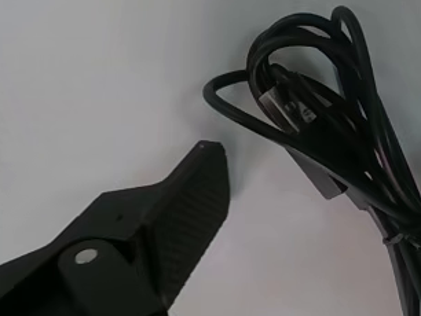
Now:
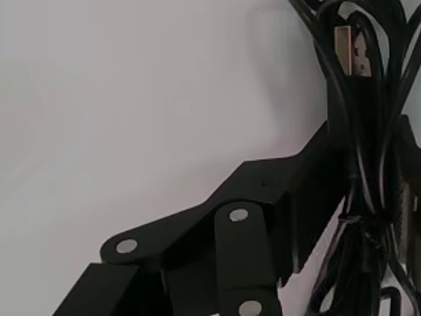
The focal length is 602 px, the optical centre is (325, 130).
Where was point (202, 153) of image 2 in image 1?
[310, 308]
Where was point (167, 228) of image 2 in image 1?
on the gripper
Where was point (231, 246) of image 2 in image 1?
on the gripper
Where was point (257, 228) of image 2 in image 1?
on the gripper
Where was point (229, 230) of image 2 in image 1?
on the gripper
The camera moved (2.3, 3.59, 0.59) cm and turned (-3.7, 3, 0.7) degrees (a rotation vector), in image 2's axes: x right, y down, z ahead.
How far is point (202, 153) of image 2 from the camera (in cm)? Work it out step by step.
Match in image 1: (310, 308)
Lens distortion: small
Without the rotation = (310, 308) rotated by (3.7, -3, -0.7) degrees = (281, 267)
Parallax in y = 267 − 153 = 114 px
Pixels from centre = 267 − 130 = 137 px
Depth = (focal length × move down − pixels from centre × move ahead) / parallax = (602 × 3.59 − 137 × 0.59) / 114 = (2161.18 − 80.83) / 114 = 2080.35 / 114 = 18.2 cm
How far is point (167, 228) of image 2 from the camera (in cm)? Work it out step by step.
Match in image 1: it moves with the camera, so can't triangulate
Estimated depth ≈ 10.7 cm
